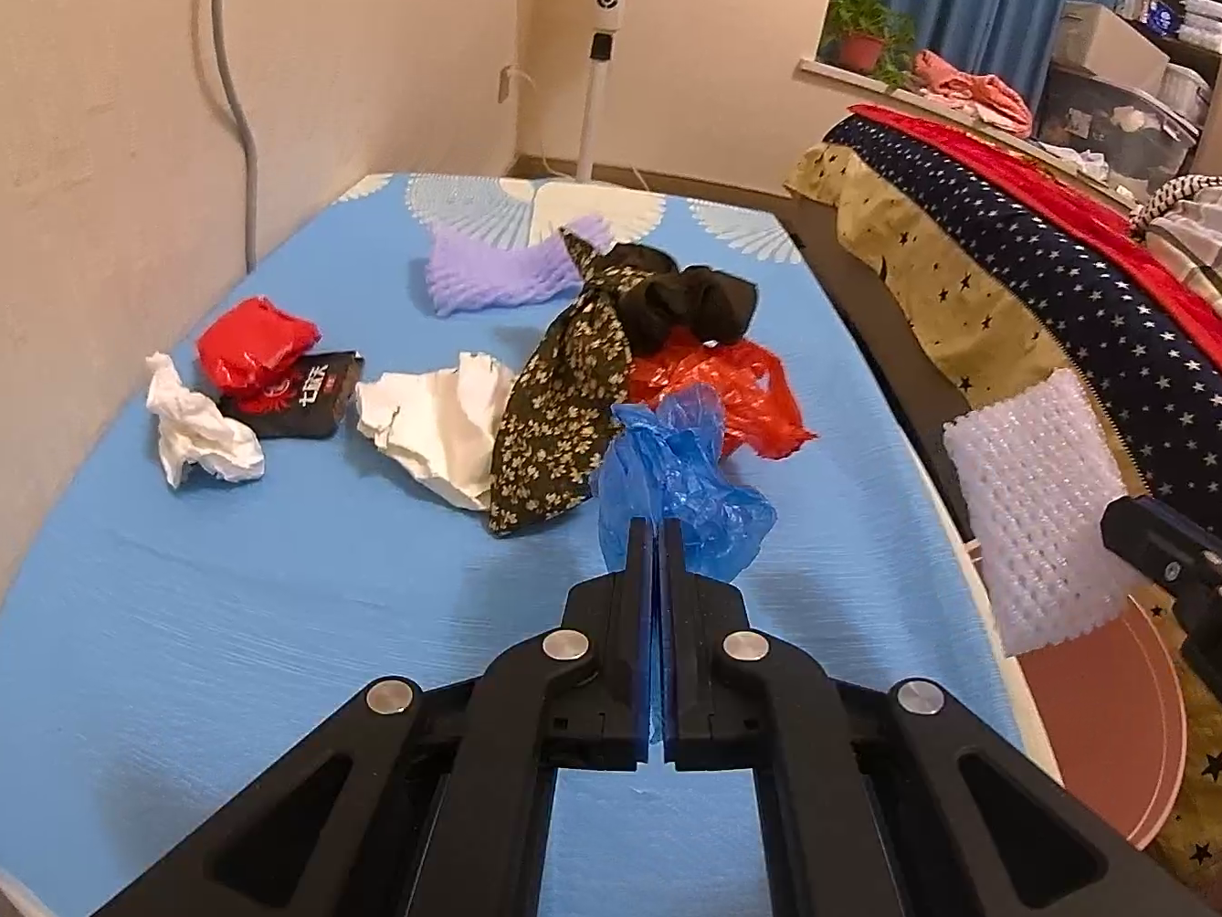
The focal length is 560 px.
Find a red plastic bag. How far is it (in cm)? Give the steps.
Pixel: (749, 376)
Edge pixels: (660, 351), (807, 440)
Size in the image = sqrt((807 - 660)^2 + (440 - 351)^2) = 172 px
Actual size: about 7.7 cm
Depth = focal length * actual size / size in the image = 560 * 7.7 / 172 = 25.1 cm
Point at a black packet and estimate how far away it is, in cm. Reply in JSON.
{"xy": [302, 405], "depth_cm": 25.7}
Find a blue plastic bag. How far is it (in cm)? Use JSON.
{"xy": [658, 471], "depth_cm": 14.4}
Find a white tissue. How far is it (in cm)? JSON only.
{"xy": [435, 426], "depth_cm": 26.3}
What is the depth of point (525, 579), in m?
0.217
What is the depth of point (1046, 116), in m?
1.882
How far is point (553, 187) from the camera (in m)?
0.546
